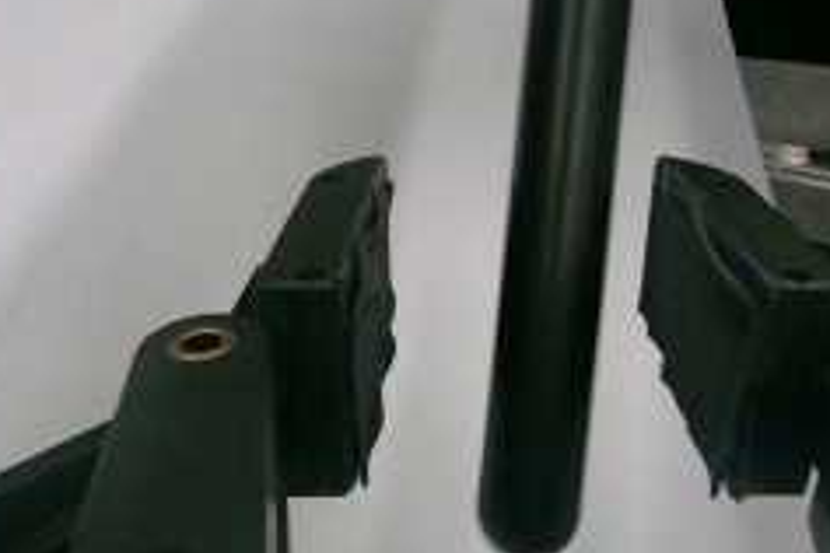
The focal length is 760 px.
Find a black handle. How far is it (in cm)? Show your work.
Pixel: (562, 218)
Endpoints: (512, 189), (610, 198)
Size in the image = sqrt((610 - 512)**2 + (198 - 189)**2) = 98 px
Physical size ~ 1.1 cm
Distance from the camera = focal length * physical size / size in the image = 760 * 1.1 / 98 = 8.5 cm
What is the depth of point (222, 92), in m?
0.264
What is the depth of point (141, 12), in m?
0.293
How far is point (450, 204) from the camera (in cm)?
23.7
